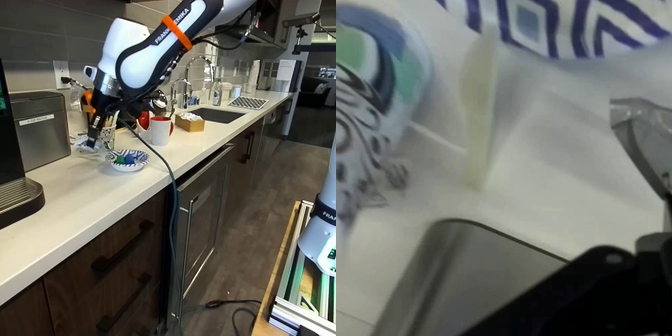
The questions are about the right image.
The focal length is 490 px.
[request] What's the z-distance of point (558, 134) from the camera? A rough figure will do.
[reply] It's 28 cm away.
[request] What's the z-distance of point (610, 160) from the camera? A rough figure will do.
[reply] It's 28 cm away.
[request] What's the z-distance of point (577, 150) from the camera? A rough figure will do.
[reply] It's 28 cm away.
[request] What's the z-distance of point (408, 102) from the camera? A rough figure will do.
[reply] It's 26 cm away.
